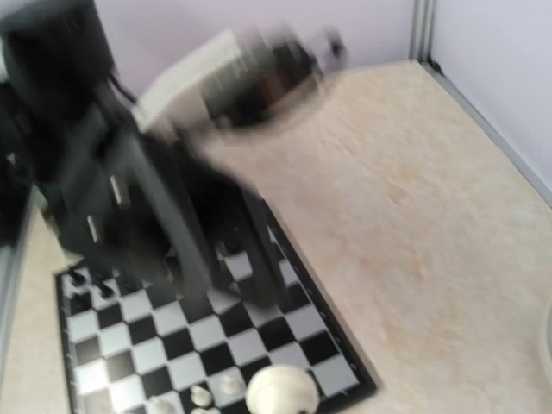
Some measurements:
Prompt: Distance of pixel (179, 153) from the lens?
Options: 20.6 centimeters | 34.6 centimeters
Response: 20.6 centimeters

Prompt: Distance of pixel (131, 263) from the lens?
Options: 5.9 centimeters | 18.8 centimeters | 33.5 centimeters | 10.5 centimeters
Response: 18.8 centimeters

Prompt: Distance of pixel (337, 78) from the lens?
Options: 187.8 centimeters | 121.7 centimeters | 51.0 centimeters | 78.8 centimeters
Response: 78.8 centimeters

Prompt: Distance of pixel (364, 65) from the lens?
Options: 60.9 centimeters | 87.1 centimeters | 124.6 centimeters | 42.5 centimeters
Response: 87.1 centimeters

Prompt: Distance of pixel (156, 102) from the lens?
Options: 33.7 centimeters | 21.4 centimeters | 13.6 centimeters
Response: 21.4 centimeters

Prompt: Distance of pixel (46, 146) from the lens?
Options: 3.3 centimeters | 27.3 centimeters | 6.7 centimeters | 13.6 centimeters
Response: 27.3 centimeters

